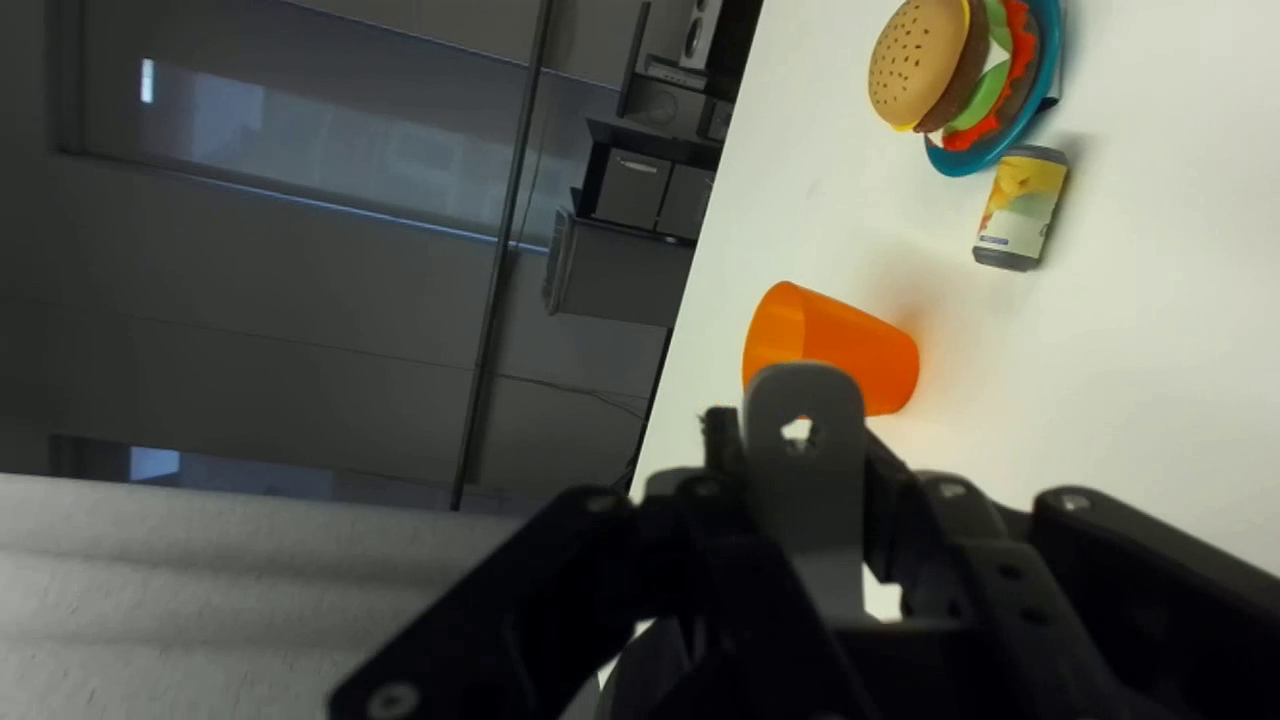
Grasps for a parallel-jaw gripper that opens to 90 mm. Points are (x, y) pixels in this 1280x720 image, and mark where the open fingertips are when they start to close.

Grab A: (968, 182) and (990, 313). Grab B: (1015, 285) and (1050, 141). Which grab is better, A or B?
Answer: B

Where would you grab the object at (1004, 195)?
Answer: [[1012, 289], [1063, 133]]

